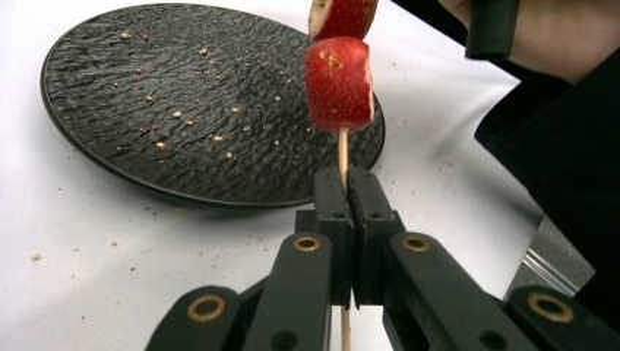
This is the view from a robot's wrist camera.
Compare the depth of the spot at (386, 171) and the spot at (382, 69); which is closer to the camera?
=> The spot at (386, 171)
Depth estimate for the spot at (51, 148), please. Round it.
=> 0.16 m
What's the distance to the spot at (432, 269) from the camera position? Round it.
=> 0.06 m
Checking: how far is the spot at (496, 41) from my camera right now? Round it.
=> 0.18 m
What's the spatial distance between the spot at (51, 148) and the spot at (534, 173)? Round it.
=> 0.28 m
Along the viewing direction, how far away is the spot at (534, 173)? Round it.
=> 0.21 m
